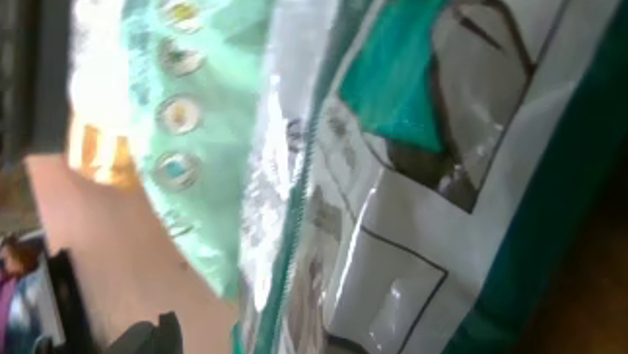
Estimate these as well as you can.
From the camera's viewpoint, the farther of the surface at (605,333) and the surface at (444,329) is the surface at (605,333).
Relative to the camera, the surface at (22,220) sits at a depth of 1.95 meters.
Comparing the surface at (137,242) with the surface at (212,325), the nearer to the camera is the surface at (212,325).
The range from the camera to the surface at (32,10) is 0.43 meters.
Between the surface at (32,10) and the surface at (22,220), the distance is 1.69 meters.
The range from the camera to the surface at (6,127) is 0.47 meters.
